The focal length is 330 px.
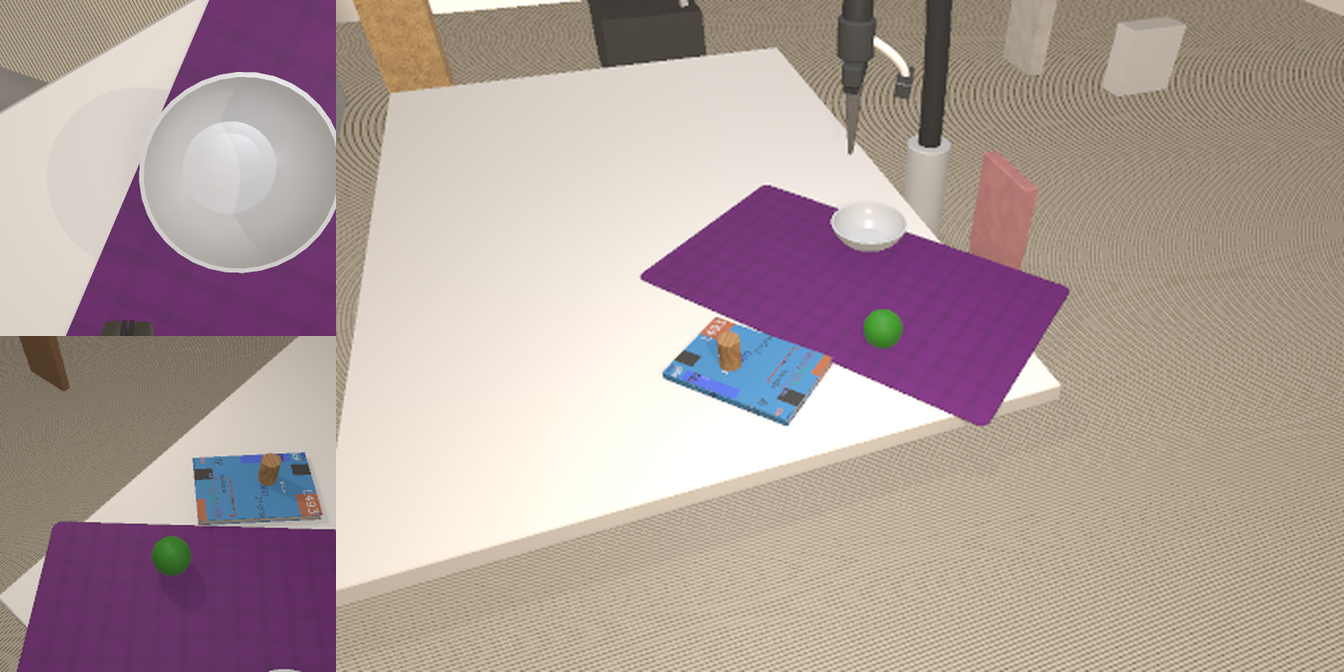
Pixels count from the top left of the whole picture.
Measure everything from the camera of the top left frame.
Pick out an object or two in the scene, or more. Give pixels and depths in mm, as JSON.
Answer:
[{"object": "bowl", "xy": [241, 172], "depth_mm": 250}]

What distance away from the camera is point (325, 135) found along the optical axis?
0.22 metres

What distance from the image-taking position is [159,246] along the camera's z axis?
261 millimetres

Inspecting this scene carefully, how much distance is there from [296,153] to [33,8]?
3.474ft

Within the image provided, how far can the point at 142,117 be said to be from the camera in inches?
9.73

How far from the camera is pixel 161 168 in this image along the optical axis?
234 millimetres

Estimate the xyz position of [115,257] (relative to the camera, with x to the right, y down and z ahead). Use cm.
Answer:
(-4.1, 7.0, 26.1)

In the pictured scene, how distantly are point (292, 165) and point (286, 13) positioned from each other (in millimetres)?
108

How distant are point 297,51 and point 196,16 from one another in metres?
0.08

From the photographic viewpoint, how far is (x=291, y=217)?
24.0 cm

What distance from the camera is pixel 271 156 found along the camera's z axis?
9.80 inches

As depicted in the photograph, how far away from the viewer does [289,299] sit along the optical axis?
27.0cm

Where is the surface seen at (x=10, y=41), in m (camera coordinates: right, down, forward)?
(-0.505, -0.404, 1.034)

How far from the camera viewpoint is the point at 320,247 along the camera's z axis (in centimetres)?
26.5

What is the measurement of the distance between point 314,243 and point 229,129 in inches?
4.34
